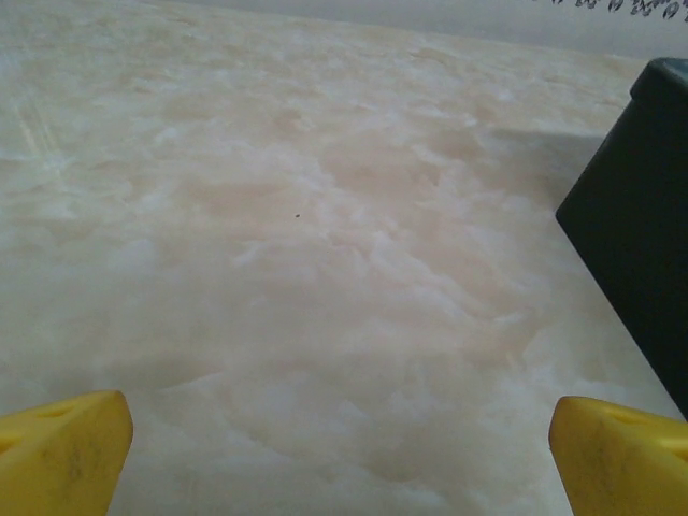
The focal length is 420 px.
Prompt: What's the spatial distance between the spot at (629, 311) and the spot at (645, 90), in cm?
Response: 9.6cm

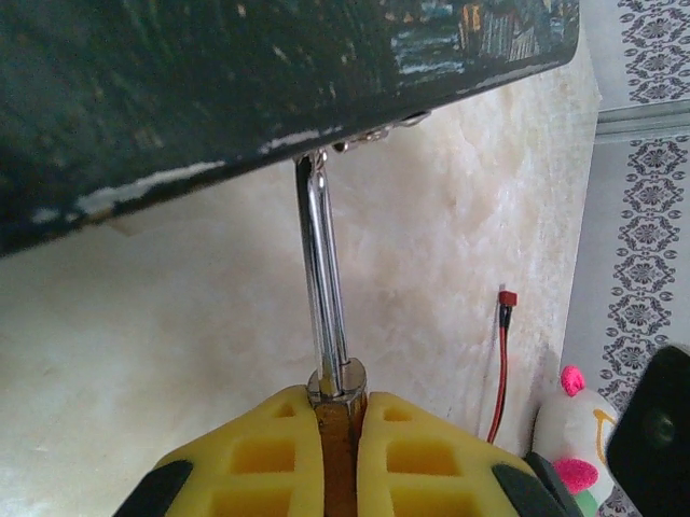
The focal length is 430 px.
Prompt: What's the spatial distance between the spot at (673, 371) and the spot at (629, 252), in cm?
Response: 60.6cm

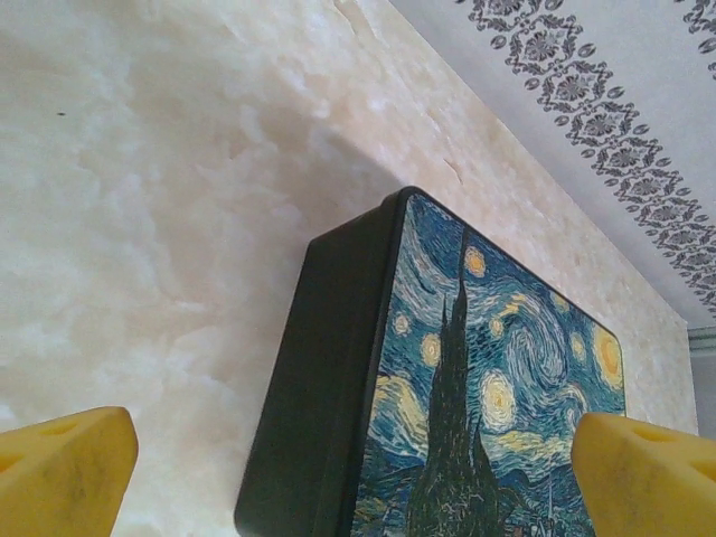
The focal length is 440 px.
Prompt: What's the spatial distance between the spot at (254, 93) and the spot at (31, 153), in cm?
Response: 13.3cm

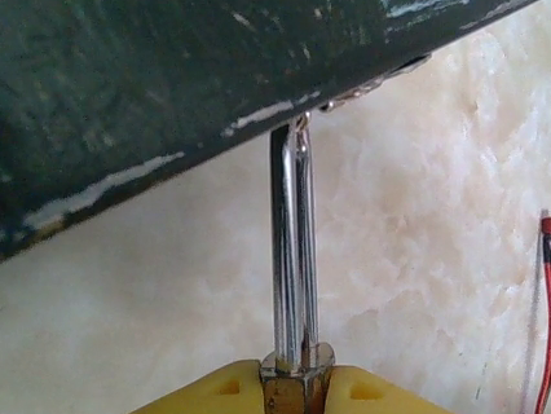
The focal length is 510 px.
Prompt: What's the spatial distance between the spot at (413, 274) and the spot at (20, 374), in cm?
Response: 16.2cm

